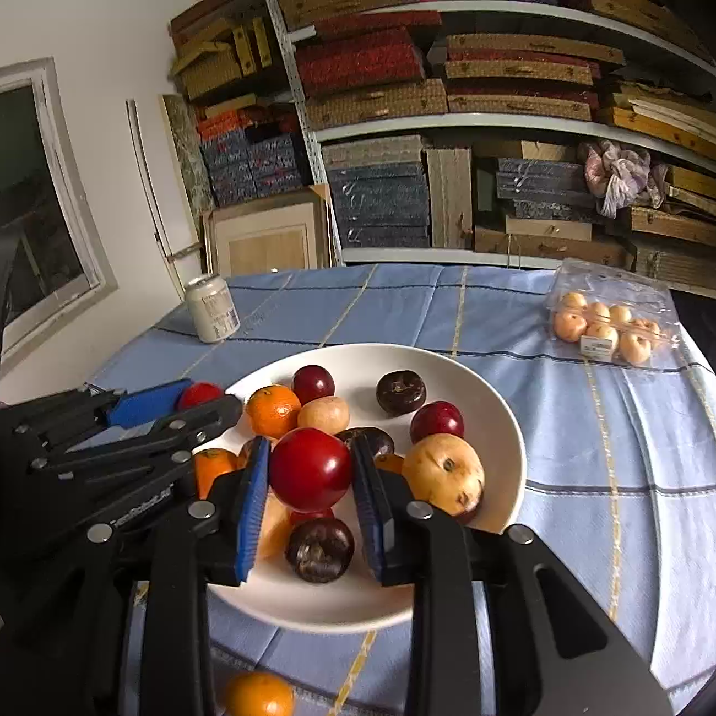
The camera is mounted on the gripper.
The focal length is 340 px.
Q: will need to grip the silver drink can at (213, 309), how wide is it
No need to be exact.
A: Around 64 mm, I'd say.
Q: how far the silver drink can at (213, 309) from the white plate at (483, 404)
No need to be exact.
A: Around 357 mm, point to point.
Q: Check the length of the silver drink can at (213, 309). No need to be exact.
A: Around 96 mm long.
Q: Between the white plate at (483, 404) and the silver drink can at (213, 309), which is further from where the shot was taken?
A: I'd go with the silver drink can.
